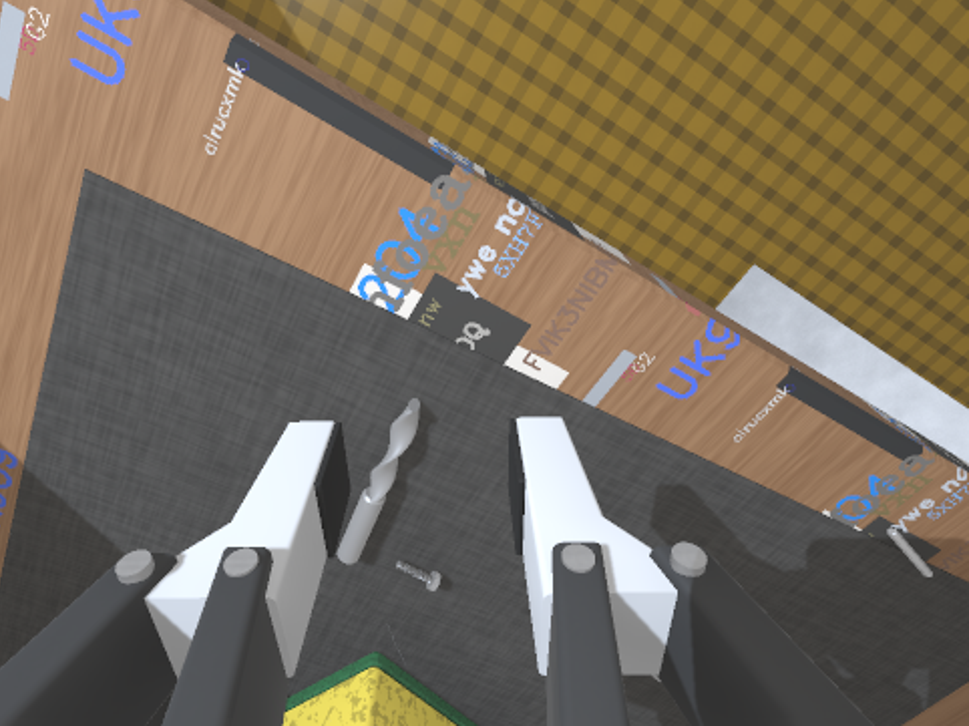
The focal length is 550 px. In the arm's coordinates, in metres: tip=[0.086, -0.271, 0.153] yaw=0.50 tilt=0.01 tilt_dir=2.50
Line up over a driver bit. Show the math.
Driver bit: pixel (909, 552)
Spot straight below the gripper: (438, 323)
Gap right in the image: about 0.177 m
Gap up in the image: about -0.098 m
Image right, in the arm's axes = (cos(yaw), sin(yaw)) = (cos(0.50), sin(0.50)) = (0.878, 0.479)
Image up, in the arm's axes = (-sin(yaw), cos(yaw)) = (-0.479, 0.878)
Move = gap right * image right + gap up * image up = 0.177 * (0.878, 0.479) + (-0.098) * (-0.479, 0.878) = (0.202, -0.001) m
Goal = tip + move = (0.086, -0.271) + (0.202, -0.001) = (0.288, -0.272) m
Length of the move = sqrt(0.202^2 + (-0.001)^2) = 0.202 m
Already lined up (within 0.02 m)? 0.202 >= 0.02, so no
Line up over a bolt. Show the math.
Bolt: pixel (423, 576)
Spot straight below the gripper: (438, 323)
Gap right in the image: about -0.011 m
Gap up in the image: about -0.107 m
Image right, in the arm's axes = (cos(yaw), sin(yaw)) = (cos(0.50), sin(0.50)) = (0.878, 0.479)
Image up, in the arm's axes = (-sin(yaw), cos(yaw)) = (-0.479, 0.878)
Move = gap right * image right + gap up * image up = -0.011 * (0.878, 0.479) + (-0.107) * (-0.479, 0.878) = (0.042, -0.099) m
Goal = tip + move = (0.086, -0.271) + (0.042, -0.099) = (0.128, -0.370) m
Length of the move = sqrt(0.042^2 + (-0.099)^2) = 0.108 m
Already lined up (within 0.02 m)? 0.108 >= 0.02, so no
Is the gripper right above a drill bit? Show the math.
Drill bit: pixel (378, 485)
Spot straight below the gripper: (438, 323)
Gap right in the image: about -0.023 m
Gap up in the image: about -0.059 m
Image right, in the arm's axes = (cos(yaw), sin(yaw)) = (cos(0.50), sin(0.50)) = (0.878, 0.479)
Image up, in the arm's axes = (-sin(yaw), cos(yaw)) = (-0.479, 0.878)
Move = gap right * image right + gap up * image up = -0.023 * (0.878, 0.479) + (-0.059) * (-0.479, 0.878) = (0.008, -0.063) m
Goal = tip + move = (0.086, -0.271) + (0.008, -0.063) = (0.094, -0.334) m
Length of the move = sqrt(0.008^2 + (-0.063)^2) = 0.064 m
Lined up (within 0.02 m)? 0.064 >= 0.02, so no
